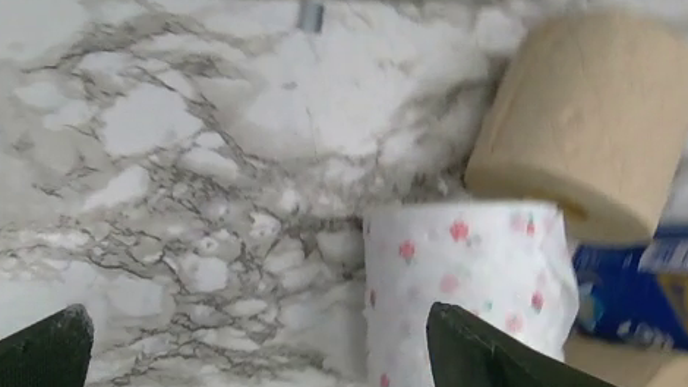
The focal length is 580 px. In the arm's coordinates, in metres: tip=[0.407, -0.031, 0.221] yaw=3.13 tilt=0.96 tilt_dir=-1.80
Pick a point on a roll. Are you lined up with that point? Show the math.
Roll: pixel (590, 118)
Where the gripper would land if lowered straight down: (174, 297)
Error right in the image ≈ 0.217 m
Error up in the image ≈ 0.099 m
Image right, in the arm's axes = (cos(yaw), sin(yaw)) = (cos(3.13), sin(3.13)) = (-1.000, 0.012)
Image up, in the arm's axes = (-sin(yaw), cos(yaw)) = (-0.012, -1.000)
Move = error right × image right + error up × image up = 0.217 × (-1.000, 0.012) + 0.099 × (-0.012, -1.000) = (-0.218, -0.096) m
Target = tip + move = (0.407, -0.031) + (-0.218, -0.096) = (0.189, -0.127) m
Distance to move = √((-0.218)² + (-0.096)²) = 0.238 m
Lined up (within 0.02 m)? 0.238 ≥ 0.02, so no
